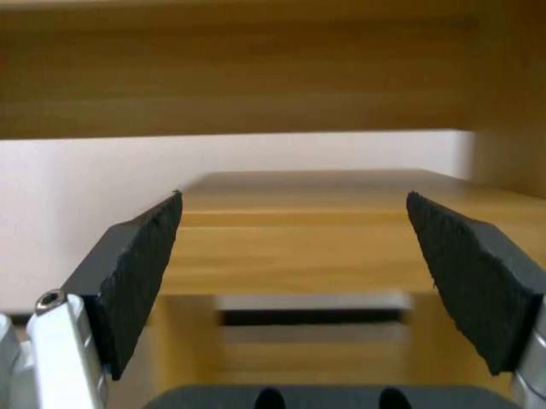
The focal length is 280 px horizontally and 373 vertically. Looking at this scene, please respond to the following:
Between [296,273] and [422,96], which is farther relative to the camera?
[422,96]

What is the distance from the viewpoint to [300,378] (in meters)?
0.716

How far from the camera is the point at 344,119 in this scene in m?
0.600

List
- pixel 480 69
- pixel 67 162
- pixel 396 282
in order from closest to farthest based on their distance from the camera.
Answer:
1. pixel 396 282
2. pixel 480 69
3. pixel 67 162

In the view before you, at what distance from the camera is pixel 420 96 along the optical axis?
58.8 cm

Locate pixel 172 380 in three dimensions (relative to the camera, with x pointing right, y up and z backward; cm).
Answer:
(-16.3, -21.5, -44.5)

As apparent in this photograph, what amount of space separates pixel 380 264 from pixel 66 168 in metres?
1.000

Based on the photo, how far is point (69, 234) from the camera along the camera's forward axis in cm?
95.1

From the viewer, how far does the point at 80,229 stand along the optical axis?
94.9 cm

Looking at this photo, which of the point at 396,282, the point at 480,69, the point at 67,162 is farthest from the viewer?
the point at 67,162

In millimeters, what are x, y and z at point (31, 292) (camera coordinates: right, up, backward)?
(-863, -238, -978)

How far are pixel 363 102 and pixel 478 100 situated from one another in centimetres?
24.4

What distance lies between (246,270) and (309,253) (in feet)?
0.286

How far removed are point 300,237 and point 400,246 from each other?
0.134 metres

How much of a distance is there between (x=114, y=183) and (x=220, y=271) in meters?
0.717

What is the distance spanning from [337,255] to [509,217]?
0.227 metres

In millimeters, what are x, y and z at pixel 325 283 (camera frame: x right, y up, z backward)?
(71, -83, -380)

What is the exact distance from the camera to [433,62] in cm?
57.2

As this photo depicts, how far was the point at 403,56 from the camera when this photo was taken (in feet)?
1.872

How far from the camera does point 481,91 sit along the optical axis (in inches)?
22.54

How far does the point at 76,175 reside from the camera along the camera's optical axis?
0.915 meters

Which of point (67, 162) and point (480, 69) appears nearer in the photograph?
point (480, 69)

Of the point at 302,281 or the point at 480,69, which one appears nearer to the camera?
the point at 302,281
